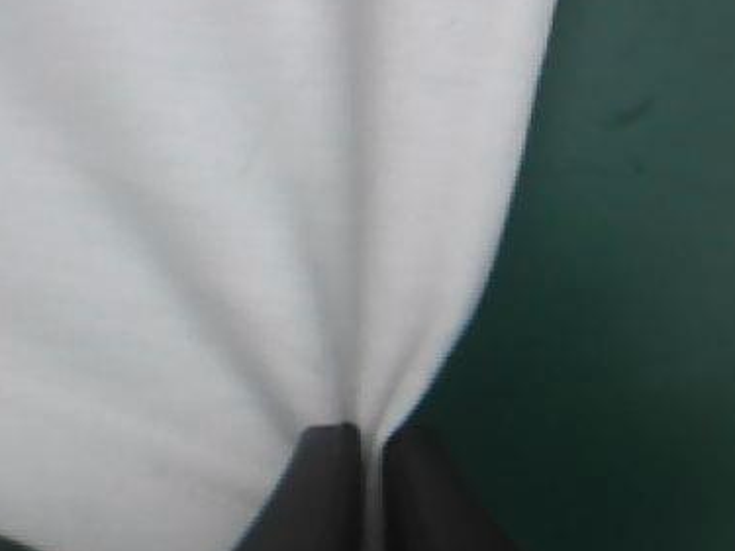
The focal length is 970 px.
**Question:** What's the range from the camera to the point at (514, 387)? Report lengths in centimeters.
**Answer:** 17.6 cm

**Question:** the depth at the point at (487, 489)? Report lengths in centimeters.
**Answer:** 17.7 cm

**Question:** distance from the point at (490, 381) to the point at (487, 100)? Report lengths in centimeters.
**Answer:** 5.0 cm

